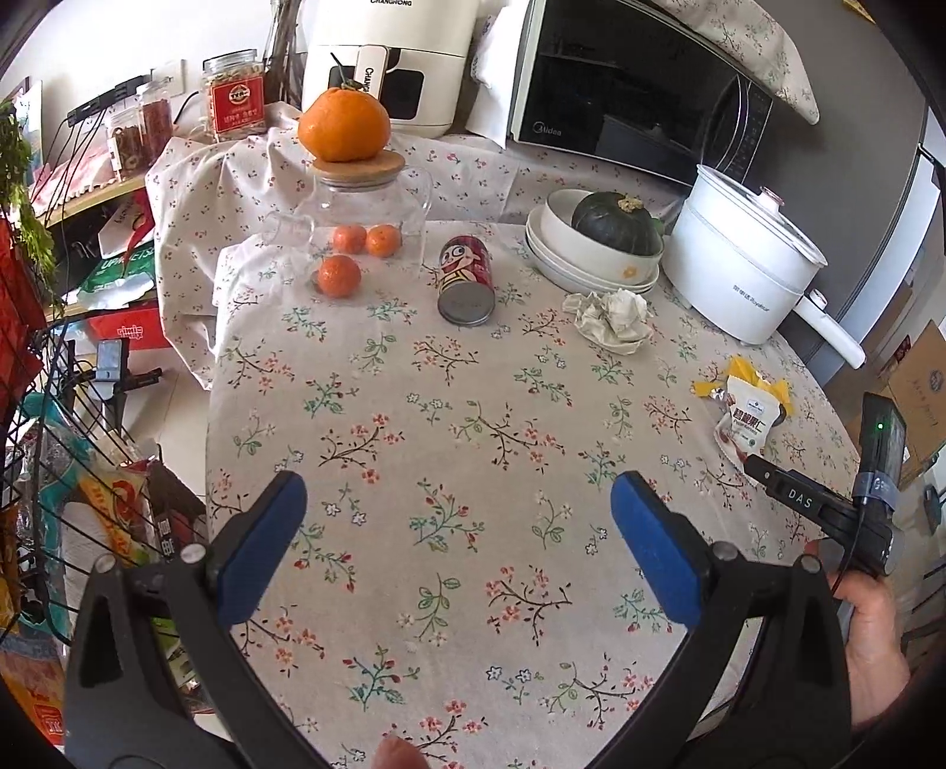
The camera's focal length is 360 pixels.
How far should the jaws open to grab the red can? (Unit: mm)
45 mm
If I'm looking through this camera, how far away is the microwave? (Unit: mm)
320 mm
